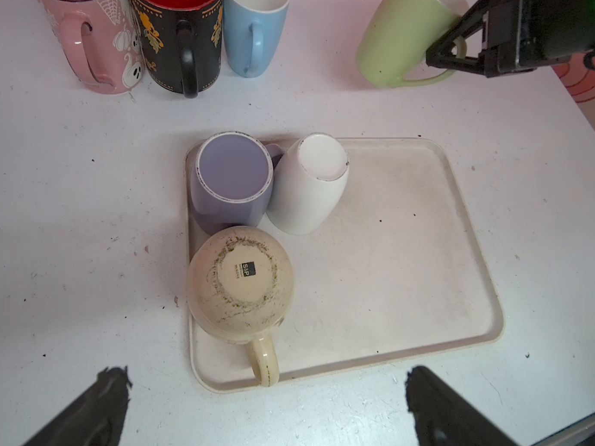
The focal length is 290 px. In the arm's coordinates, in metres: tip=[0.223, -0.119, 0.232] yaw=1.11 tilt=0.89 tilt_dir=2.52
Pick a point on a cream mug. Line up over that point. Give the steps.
Cream mug: at (240, 281)
Spot straight below the gripper: (222, 367)
Gap right in the image ≈ 0.006 m
Gap up in the image ≈ 0.062 m
Image right, in the arm's axes = (cos(yaw), sin(yaw)) = (cos(1.11), sin(1.11)) = (0.445, 0.896)
Image up, in the arm's axes = (-sin(yaw), cos(yaw)) = (-0.896, 0.445)
Move = gap right × image right + gap up × image up = 0.006 × (0.445, 0.896) + 0.062 × (-0.896, 0.445) = (-0.053, 0.033) m
New position = tip + move = (0.223, -0.119) + (-0.053, 0.033) = (0.170, -0.086) m
Distance to move = √((-0.053)² + 0.033²) = 0.062 m
Already lined up (within 0.02 m)? 0.062 ≥ 0.02, so no
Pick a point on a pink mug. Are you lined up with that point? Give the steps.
Pink mug: at (84, 34)
Spot straight below the gripper: (222, 367)
Gap right in the image ≈ -0.160 m
Gap up in the image ≈ 0.289 m
Image right, in the arm's axes = (cos(yaw), sin(yaw)) = (cos(1.11), sin(1.11)) = (0.445, 0.896)
Image up, in the arm's axes = (-sin(yaw), cos(yaw)) = (-0.896, 0.445)
Move = gap right × image right + gap up × image up = -0.160 × (0.445, 0.896) + 0.289 × (-0.896, 0.445) = (-0.330, -0.015) m
New position = tip + move = (0.223, -0.119) + (-0.330, -0.015) = (-0.107, -0.134) m
Distance to move = √((-0.330)² + (-0.015)²) = 0.330 m
Lined up (within 0.02 m)? 0.330 ≥ 0.02, so no
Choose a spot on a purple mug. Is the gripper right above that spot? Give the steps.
Purple mug: at (232, 177)
Spot straight below the gripper: (222, 367)
Gap right in the image ≈ -0.005 m, after correcting for the viewing angle (in raw pixels, the point is right of the landing spot)
Gap up in the image ≈ 0.153 m
Image right, in the arm's axes = (cos(yaw), sin(yaw)) = (cos(1.11), sin(1.11)) = (0.445, 0.896)
Image up, in the arm's axes = (-sin(yaw), cos(yaw)) = (-0.896, 0.445)
Move = gap right × image right + gap up × image up = -0.005 × (0.445, 0.896) + 0.153 × (-0.896, 0.445) = (-0.139, 0.064) m
New position = tip + move = (0.223, -0.119) + (-0.139, 0.064) = (0.084, -0.055) m
Distance to move = √((-0.139)² + 0.064²) = 0.153 m
Lined up (within 0.02 m)? 0.153 ≥ 0.02, so no
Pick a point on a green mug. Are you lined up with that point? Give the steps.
Green mug: at (398, 34)
Spot straight below the gripper: (222, 367)
Gap right in the image ≈ 0.161 m
Gap up in the image ≈ 0.304 m
Image right, in the arm's axes = (cos(yaw), sin(yaw)) = (cos(1.11), sin(1.11)) = (0.445, 0.896)
Image up, in the arm's axes = (-sin(yaw), cos(yaw)) = (-0.896, 0.445)
Move = gap right × image right + gap up × image up = 0.161 × (0.445, 0.896) + 0.304 × (-0.896, 0.445) = (-0.201, 0.280) m
New position = tip + move = (0.223, -0.119) + (-0.201, 0.280) = (0.022, 0.161) m
Distance to move = √((-0.201)² + 0.280²) = 0.345 m
Lined up (within 0.02 m)? 0.345 ≥ 0.02, so no
